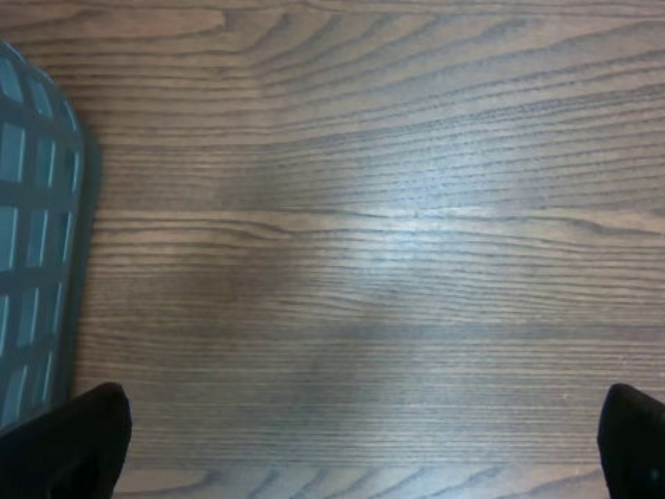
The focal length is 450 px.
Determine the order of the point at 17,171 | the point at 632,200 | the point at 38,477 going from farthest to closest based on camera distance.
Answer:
the point at 632,200, the point at 17,171, the point at 38,477

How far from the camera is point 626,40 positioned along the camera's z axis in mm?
273

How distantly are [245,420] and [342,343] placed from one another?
78mm

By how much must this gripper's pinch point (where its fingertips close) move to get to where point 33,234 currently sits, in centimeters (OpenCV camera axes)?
(-13.7, -4.0, 11.2)

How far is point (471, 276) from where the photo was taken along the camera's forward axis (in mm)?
279

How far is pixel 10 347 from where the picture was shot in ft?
0.652

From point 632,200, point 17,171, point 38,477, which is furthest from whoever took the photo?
point 632,200

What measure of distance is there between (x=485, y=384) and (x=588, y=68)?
21.1 centimetres

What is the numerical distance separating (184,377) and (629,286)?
11.36 inches

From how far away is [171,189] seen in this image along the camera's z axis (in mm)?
284

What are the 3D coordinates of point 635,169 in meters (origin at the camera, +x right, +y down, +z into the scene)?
(0.193, -0.051, 0.275)

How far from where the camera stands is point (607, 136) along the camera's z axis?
0.275 m

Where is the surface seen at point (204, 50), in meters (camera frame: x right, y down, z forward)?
(-0.079, -0.123, 0.281)

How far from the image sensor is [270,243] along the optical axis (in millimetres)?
283

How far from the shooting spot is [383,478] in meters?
0.284

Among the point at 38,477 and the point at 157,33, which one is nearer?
the point at 38,477

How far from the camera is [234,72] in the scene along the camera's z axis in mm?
281

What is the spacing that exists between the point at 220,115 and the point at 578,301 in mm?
254

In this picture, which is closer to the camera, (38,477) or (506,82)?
(38,477)

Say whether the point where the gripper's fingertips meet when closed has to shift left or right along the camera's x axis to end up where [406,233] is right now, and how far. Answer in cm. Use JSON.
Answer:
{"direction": "right", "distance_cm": 4.2}

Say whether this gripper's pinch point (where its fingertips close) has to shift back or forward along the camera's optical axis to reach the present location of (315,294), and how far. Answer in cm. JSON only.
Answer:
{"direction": "forward", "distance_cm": 18.8}

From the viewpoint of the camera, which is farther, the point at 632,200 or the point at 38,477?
the point at 632,200

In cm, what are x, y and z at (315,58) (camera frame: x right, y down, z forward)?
(-1.0, -11.8, 27.9)

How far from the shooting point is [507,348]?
280 mm

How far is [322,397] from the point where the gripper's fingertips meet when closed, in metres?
0.198

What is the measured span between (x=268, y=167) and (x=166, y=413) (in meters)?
0.167

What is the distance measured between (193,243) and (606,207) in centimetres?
26.1
